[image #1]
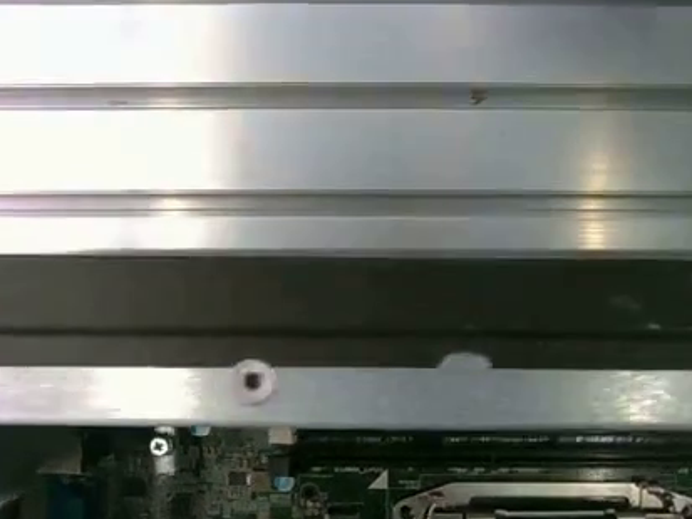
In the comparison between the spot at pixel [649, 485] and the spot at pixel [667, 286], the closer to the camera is the spot at pixel [667, 286].
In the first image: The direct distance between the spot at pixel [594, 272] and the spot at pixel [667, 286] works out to 0.008 m.
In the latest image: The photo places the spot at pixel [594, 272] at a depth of 0.072 m.
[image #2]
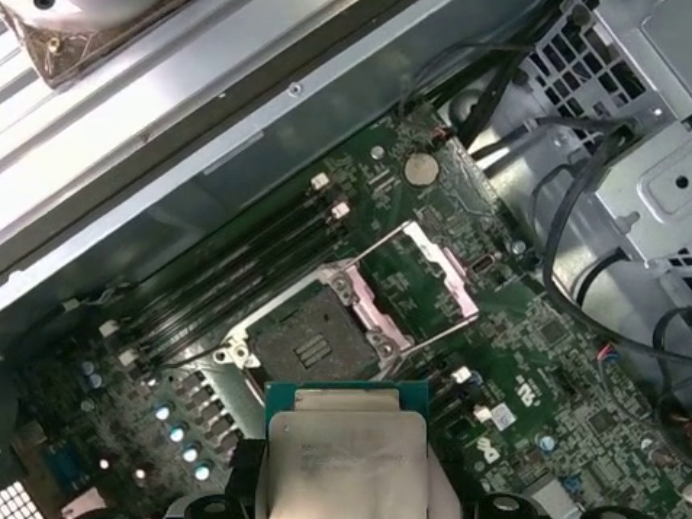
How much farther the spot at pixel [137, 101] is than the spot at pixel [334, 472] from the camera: 0.211 m.
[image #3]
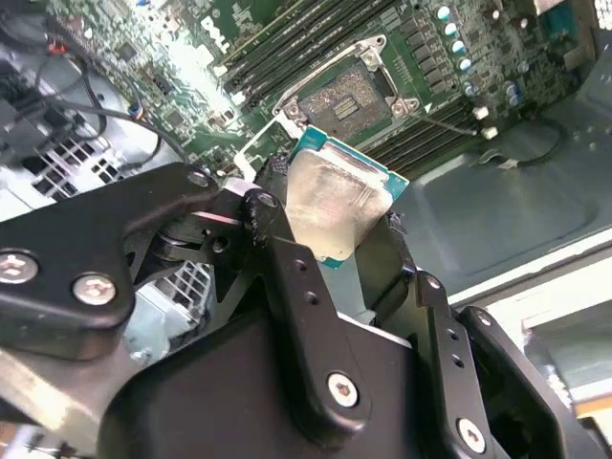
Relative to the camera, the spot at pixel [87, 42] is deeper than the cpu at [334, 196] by 0.138 m.
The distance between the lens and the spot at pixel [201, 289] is 0.375 m.
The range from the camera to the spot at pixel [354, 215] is 0.149 m.
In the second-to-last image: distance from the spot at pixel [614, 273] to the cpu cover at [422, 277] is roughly 0.121 m
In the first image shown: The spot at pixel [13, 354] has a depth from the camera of 0.071 m.
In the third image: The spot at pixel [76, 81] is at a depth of 0.296 m.
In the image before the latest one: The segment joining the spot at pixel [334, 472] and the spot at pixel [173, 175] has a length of 0.109 m.
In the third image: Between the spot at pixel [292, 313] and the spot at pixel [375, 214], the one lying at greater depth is the spot at pixel [375, 214].
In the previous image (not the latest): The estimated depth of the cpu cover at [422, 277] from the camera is 0.344 m.
